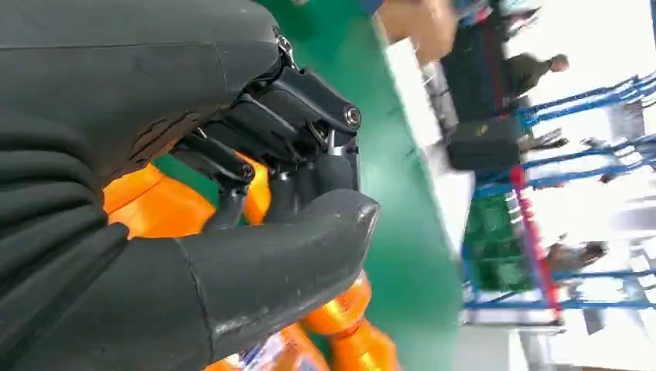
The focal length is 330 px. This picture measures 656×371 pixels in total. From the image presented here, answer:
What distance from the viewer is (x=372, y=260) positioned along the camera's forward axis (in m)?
0.556

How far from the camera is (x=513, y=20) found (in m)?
3.556
